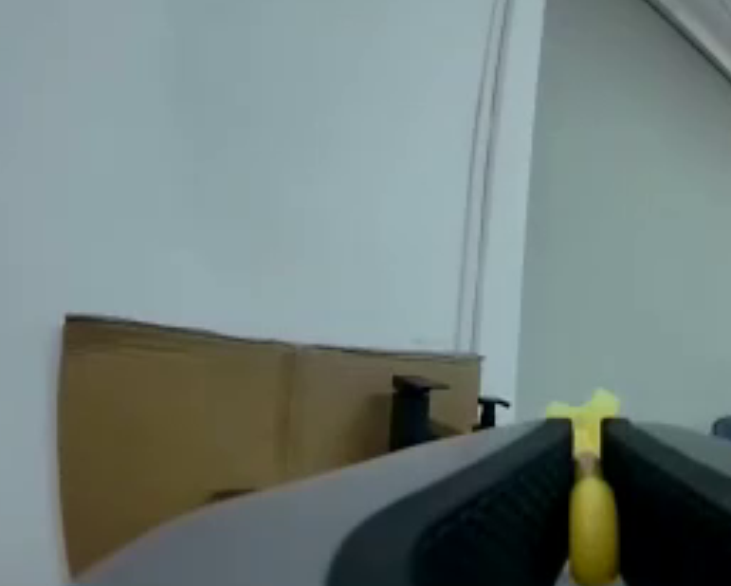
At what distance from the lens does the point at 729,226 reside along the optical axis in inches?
61.51

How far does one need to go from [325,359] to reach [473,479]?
23.89 inches

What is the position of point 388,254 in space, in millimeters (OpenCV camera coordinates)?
(37, -64, 756)

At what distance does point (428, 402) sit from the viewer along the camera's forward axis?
2.088 feet

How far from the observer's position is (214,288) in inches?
26.04

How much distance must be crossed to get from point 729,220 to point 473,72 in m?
1.720

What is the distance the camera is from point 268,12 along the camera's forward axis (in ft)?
2.236

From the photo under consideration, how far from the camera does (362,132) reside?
2.440 feet

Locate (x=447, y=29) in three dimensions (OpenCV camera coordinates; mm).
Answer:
(132, -548, 805)

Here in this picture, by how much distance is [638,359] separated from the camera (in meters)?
1.279

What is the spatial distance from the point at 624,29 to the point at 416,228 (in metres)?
1.413

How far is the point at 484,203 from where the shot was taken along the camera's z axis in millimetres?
806

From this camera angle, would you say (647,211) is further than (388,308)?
Yes

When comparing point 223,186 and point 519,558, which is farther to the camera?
point 223,186

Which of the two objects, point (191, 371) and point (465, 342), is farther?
point (465, 342)

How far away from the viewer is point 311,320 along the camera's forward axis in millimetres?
707

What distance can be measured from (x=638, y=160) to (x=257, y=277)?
4.526 feet

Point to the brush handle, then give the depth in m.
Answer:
(593, 516), 0.083 m
